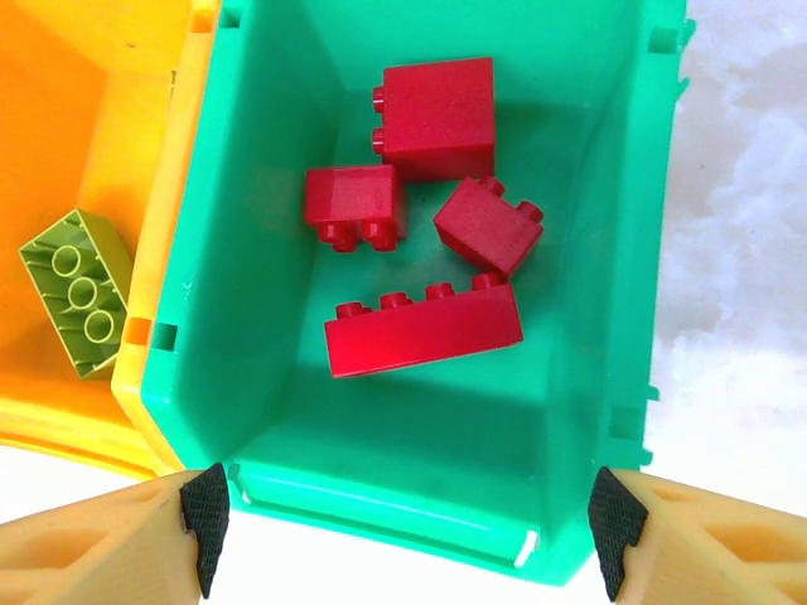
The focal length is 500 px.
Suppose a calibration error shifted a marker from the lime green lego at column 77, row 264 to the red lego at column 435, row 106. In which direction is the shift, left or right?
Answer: Right
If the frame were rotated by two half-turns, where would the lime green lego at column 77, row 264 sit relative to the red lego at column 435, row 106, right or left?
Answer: Left
